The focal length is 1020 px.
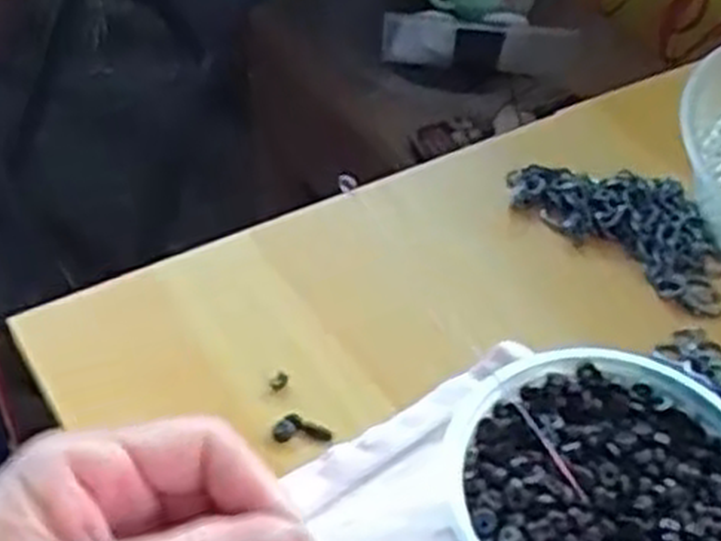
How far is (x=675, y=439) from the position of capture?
0.354 m

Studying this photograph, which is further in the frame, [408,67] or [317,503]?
[408,67]

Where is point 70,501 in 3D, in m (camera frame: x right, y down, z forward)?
(-0.076, 0.061, 0.274)

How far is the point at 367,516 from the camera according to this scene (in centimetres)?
36.8

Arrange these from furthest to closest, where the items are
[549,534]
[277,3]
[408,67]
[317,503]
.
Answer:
[277,3] → [408,67] → [317,503] → [549,534]

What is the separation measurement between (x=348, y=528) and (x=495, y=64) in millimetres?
514

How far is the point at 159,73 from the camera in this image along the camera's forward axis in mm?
1290

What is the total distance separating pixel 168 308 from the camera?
0.460 metres

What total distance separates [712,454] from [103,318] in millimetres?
261

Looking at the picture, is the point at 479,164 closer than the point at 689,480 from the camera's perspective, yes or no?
No

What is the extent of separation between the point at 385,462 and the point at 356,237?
13.5 centimetres

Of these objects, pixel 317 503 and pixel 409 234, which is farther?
pixel 409 234

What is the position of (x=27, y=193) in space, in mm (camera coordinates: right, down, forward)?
(-381, -88, 1198)

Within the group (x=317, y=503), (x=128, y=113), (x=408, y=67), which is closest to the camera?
(x=317, y=503)

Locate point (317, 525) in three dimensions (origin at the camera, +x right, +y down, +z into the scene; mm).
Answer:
(-15, 91, 366)

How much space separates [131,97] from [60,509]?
3.481 feet

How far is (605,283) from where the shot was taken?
45.9 cm

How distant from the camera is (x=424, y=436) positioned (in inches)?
15.55

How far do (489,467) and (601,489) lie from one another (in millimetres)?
40

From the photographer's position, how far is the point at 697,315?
0.444 metres

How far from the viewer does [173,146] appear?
4.108 feet

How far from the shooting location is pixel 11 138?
3.925ft

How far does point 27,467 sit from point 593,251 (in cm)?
28.5
